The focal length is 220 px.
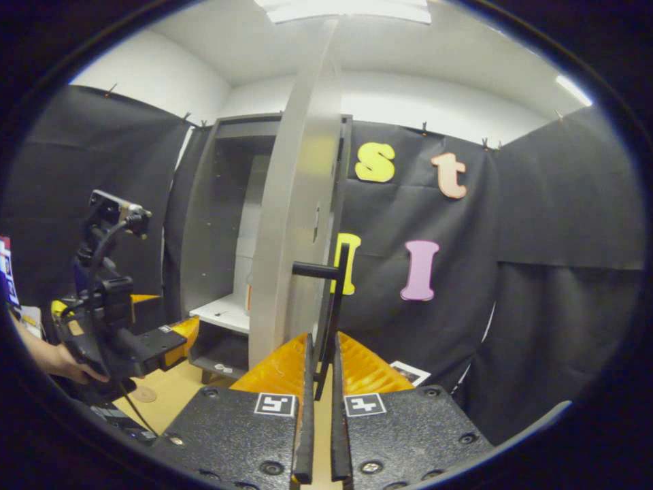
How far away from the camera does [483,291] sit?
0.842m

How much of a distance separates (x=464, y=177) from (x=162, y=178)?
147.8 cm

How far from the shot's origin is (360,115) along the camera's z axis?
3.339 ft

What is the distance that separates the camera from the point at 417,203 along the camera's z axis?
2.976 feet

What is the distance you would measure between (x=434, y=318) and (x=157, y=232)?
1.416 metres

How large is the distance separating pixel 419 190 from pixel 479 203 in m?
0.319

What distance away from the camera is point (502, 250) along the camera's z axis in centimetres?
81.3

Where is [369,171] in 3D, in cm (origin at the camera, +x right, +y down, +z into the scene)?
(19.5, -37.9, 94.7)

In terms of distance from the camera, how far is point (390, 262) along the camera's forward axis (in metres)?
0.917

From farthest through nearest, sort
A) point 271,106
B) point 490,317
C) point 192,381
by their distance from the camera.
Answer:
point 271,106
point 490,317
point 192,381

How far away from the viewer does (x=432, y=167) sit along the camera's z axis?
906 mm

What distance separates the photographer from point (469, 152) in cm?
87.5

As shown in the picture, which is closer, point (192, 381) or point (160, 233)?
point (192, 381)

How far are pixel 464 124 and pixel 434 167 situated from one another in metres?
0.497

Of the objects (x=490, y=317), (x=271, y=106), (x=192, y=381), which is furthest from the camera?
(x=271, y=106)

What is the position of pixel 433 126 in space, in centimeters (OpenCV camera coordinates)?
(57.9, -73.5, 95.5)

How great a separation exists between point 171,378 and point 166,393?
0.086 meters

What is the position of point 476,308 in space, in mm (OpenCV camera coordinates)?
(712, 313, 841)

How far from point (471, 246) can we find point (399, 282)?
15.50 inches

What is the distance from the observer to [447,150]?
0.893 meters

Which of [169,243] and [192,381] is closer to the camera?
[192,381]

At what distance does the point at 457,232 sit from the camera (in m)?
0.874

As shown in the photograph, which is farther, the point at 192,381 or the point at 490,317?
the point at 490,317
